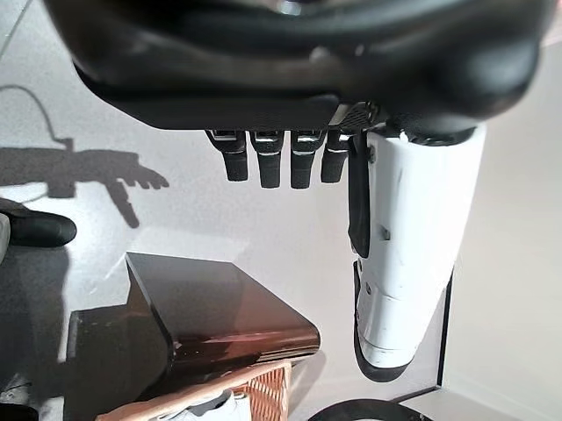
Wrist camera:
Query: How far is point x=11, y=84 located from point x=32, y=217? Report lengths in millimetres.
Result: 245 mm
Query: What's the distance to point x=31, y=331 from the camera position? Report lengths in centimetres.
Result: 52.8 cm
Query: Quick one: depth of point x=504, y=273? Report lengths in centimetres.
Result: 133.2 cm
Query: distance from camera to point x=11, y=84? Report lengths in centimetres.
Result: 50.9 cm
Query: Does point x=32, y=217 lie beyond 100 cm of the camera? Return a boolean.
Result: false
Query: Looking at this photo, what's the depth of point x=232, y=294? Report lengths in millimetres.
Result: 546 mm
